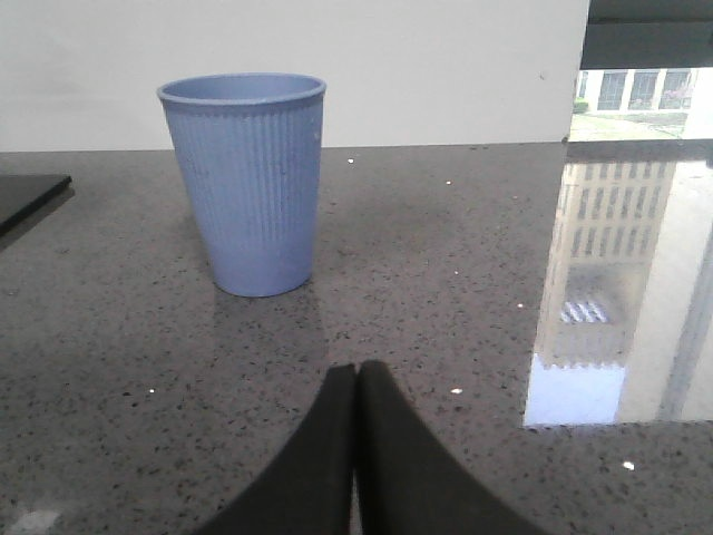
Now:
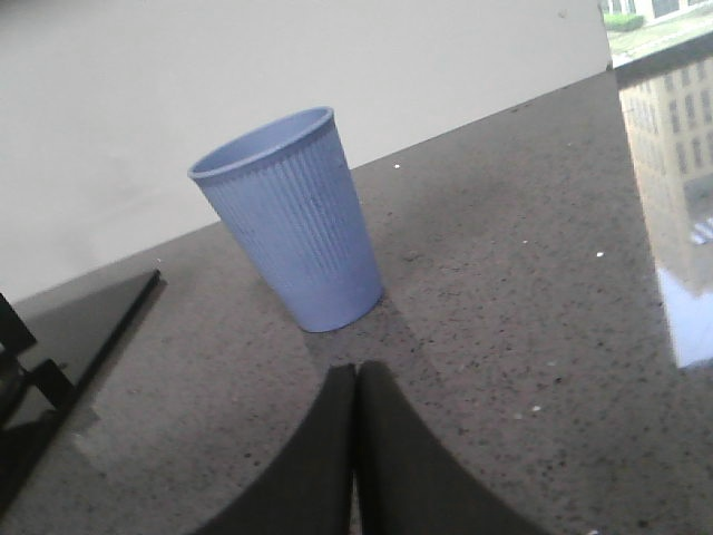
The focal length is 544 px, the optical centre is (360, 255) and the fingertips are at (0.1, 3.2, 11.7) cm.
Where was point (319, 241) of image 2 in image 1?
[271, 207]
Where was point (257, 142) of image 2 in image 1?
[235, 88]
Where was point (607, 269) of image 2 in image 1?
[524, 321]
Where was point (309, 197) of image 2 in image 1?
[276, 161]
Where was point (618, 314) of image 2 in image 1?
[525, 365]
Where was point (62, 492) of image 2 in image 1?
out of view
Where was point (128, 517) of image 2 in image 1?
out of view
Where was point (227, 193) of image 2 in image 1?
[194, 126]
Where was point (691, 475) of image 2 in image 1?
[556, 526]
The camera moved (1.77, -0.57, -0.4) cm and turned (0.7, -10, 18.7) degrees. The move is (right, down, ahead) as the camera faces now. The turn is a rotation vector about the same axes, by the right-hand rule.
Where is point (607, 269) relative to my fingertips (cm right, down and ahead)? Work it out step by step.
In image 1: (524, 321)
Lens distortion: small
Without the rotation = (524, 321) rotated by (-0.7, 10, -18.7) degrees = (648, 256)
Parallax in x = 648 − 607 = 41 px
Pixels from centre = 648 − 360 = 288 px
Depth = (focal length × move right − pixels from centre × move ahead) ÷ parallax = (544 × 1.77 − 288 × (-0.4)) ÷ 41 = (962.88 − (-115.2)) ÷ 41 = 1078.08 ÷ 41 = 26.3 cm
Right of the camera ≈ 11.8 cm
Down from the camera ≈ 0.6 cm
Offset = (right, down, depth) − fingertips = (11.8, 0.6, 26.3) − (0.1, 3.2, 11.7) = (11.7, -2.6, 14.6) cm
Between the fingers? no
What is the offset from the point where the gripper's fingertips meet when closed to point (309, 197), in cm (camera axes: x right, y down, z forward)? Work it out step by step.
In image 1: (276, 161)
Lens distortion: small
Without the rotation = (276, 161) rotated by (-0.7, 10, -18.7) degrees = (346, 185)
Parallax in x = 346 − 309 = 37 px
Pixels from centre = 346 − 360 = -14 px
Depth = (focal length × move right − pixels from centre × move ahead) ÷ parallax = (544 × 1.77 − (-14) × (-0.4)) ÷ 37 = (962.88 − 5.6) ÷ 37 = 957.28 ÷ 37 = 25.9 cm
Right of the camera = (x − centre x) × depth ÷ focal length = (309 − 360) × 25.9 ÷ 544 = -2.4 cm
Down from the camera = (y − centre y) × depth ÷ focal length = (197 − 255) × 25.9 ÷ 544 = -2.8 cm
Offset = (right, down, depth) − fingertips = (-2.4, -2.8, 25.9) − (0.1, 3.2, 11.7) = (-2.5, -6.0, 14.2) cm
Between the fingers? no
